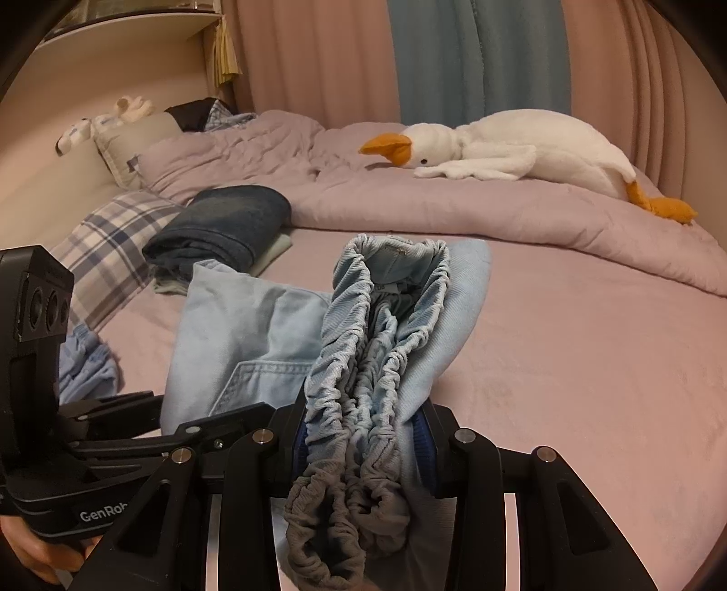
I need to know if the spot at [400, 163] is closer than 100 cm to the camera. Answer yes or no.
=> yes
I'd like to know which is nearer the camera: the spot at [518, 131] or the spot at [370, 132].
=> the spot at [518, 131]
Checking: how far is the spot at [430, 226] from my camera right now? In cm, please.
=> about 40.1 cm
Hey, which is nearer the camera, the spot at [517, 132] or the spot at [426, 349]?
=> the spot at [426, 349]
